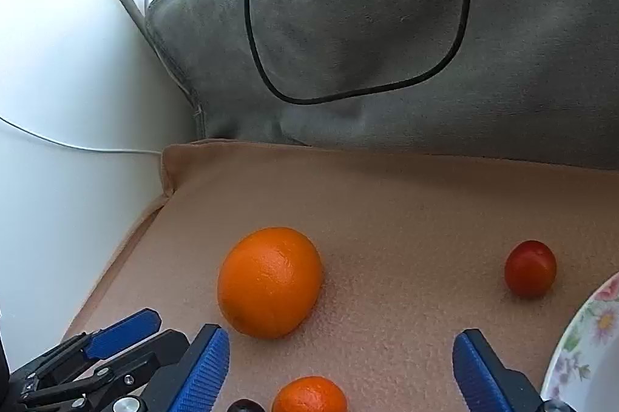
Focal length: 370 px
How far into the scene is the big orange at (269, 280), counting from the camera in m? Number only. 0.218
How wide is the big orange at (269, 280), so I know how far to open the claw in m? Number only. 0.063
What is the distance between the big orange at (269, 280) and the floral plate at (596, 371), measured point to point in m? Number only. 0.186
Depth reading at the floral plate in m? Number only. 0.139
